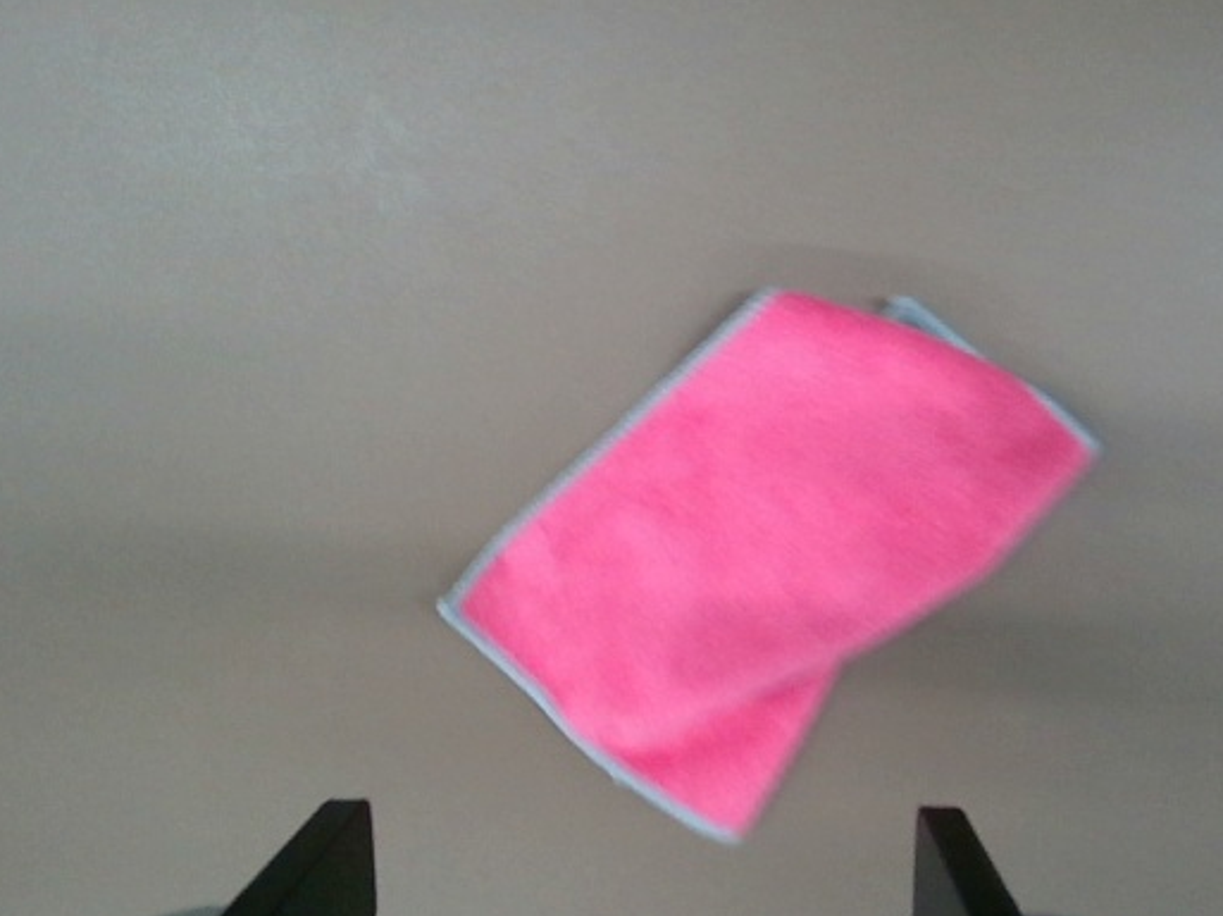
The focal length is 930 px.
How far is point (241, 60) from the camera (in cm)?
33.7
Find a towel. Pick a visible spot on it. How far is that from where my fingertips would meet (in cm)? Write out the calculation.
Where the fingertips would meet: at (653, 826), depth ≈ 16.4 cm
Towel: at (837, 463), depth ≈ 35.9 cm
Forward = object depth − fingertip depth = 35.9 − 16.4 = 19.5 cm
Right of the fingertips ≈ 5.9 cm
Down from the fingertips ≈ -7.0 cm
Straight-line distance = √(forward² + right² + down²) = √(19.5² + 5.9² + (-7.0)²) = 21.5 cm
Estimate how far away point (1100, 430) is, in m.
0.363
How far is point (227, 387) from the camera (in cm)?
36.6
